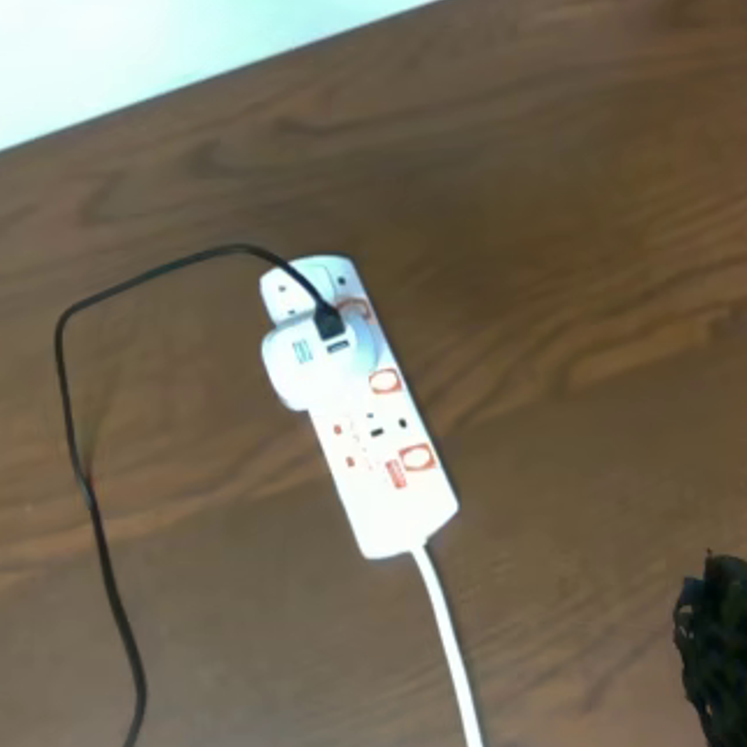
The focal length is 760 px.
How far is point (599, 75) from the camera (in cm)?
57.7
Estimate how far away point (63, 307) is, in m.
0.56
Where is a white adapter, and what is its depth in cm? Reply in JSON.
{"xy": [337, 379], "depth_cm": 45.7}
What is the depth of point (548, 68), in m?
0.58
